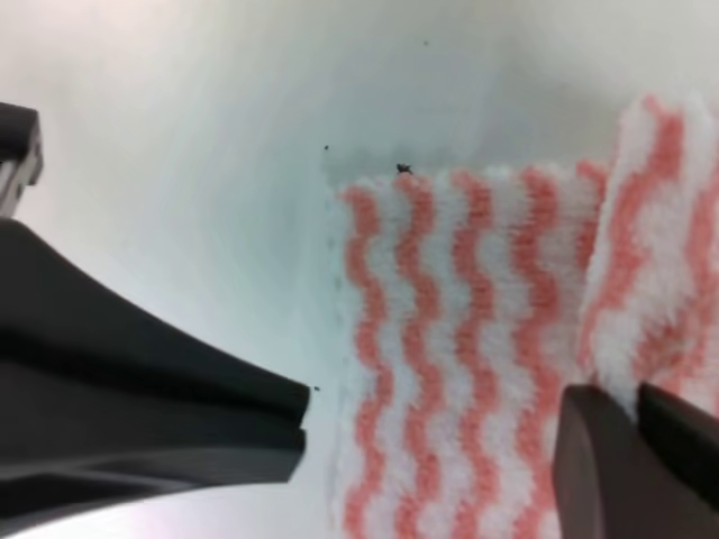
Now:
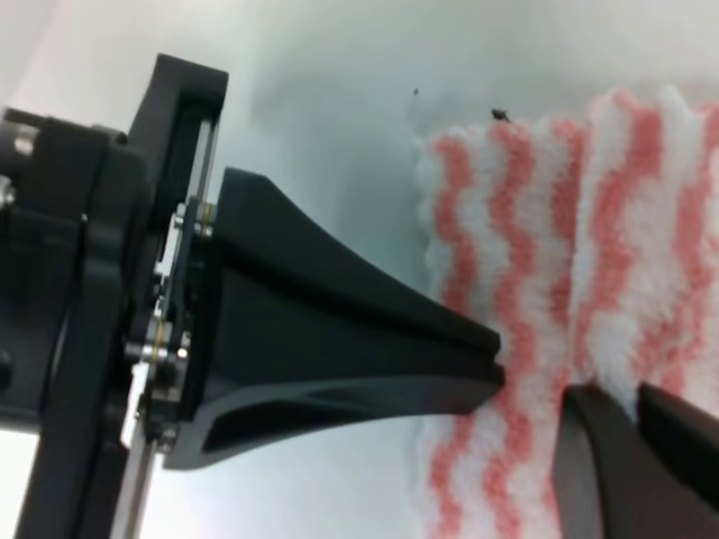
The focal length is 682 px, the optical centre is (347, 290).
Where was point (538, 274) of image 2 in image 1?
[443, 317]
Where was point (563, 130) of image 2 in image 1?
[461, 182]
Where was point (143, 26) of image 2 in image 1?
[68, 83]
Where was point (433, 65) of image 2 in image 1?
[344, 117]
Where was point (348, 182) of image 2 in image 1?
[270, 230]
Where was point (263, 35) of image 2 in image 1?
[183, 90]
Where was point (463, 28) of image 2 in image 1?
[371, 82]
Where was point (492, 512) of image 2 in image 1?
out of view
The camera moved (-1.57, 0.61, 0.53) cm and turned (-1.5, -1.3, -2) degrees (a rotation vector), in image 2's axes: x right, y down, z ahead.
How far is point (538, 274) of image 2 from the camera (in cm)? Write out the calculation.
Match in image 1: (443, 317)
Lens distortion: small
With the camera's turn undone = (443, 317) rotated by (1.5, 1.3, 2) degrees = (458, 303)
Disparity in x = 458 - 538 = -80 px
Pixels from centre = 458 - 347 = 111 px
Depth = (focal length * move right - pixels from centre * move ahead) / disparity = (682 * (-1.57) - 111 * 0.53) / (-80) = (-1070.74 - 58.83) / (-80) = -1129.57 / (-80) = 14.1 cm
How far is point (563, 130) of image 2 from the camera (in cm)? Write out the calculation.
Match in image 1: (461, 182)
Lens distortion: small
With the camera's turn undone = (461, 182) rotated by (1.5, 1.3, 2) degrees = (482, 167)
Disparity in x = 482 - 563 = -81 px
Pixels from centre = 482 - 347 = 135 px
Depth = (focal length * move right - pixels from centre * move ahead) / disparity = (682 * (-1.57) - 135 * 0.53) / (-81) = (-1070.74 - 71.55) / (-81) = -1142.29 / (-81) = 14.1 cm
